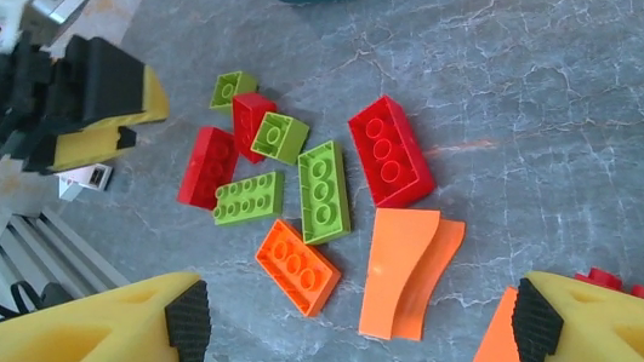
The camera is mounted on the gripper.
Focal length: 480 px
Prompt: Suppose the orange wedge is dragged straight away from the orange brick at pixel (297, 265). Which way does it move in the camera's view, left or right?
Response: right

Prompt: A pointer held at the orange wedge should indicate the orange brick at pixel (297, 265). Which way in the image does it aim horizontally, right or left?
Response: left

